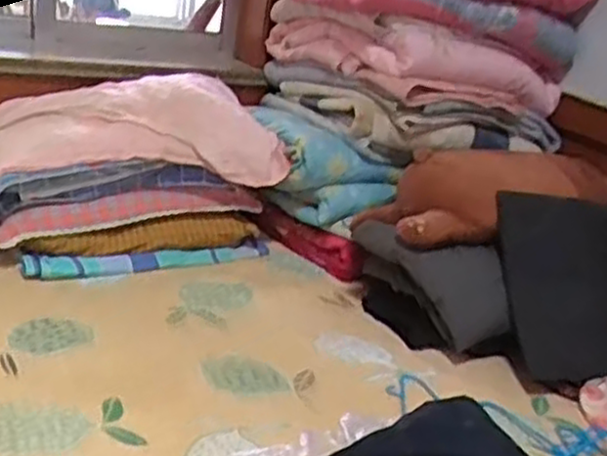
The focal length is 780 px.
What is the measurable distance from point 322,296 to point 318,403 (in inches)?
13.51

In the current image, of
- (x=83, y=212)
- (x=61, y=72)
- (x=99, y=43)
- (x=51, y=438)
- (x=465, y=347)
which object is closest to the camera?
(x=51, y=438)

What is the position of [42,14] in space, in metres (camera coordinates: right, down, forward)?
(-0.629, -0.515, 1.848)

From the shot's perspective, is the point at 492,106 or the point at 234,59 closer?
the point at 492,106

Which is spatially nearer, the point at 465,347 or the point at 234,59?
the point at 465,347

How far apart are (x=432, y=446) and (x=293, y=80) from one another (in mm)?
1291

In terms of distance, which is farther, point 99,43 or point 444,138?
point 99,43

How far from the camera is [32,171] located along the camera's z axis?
142.0cm

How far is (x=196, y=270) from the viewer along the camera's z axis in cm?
161.2

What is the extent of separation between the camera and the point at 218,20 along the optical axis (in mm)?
2165

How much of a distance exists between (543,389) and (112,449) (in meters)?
0.721

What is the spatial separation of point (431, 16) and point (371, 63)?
0.508 ft

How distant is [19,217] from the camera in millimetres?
1462

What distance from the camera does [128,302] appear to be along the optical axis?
1439 millimetres

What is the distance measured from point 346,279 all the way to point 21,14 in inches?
42.52

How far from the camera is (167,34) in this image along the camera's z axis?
2110 mm

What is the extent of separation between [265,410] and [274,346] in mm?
193

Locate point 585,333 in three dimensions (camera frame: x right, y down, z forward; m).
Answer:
(0.499, 0.186, 1.398)

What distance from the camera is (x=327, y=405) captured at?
119.6cm

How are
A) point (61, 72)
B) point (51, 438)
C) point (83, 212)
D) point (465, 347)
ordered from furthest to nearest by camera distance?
point (61, 72) → point (83, 212) → point (465, 347) → point (51, 438)

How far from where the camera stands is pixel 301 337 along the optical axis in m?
1.396

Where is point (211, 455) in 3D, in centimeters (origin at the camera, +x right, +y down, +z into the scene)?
(-12.4, 30.8, 104.5)

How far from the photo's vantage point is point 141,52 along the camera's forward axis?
6.881 feet
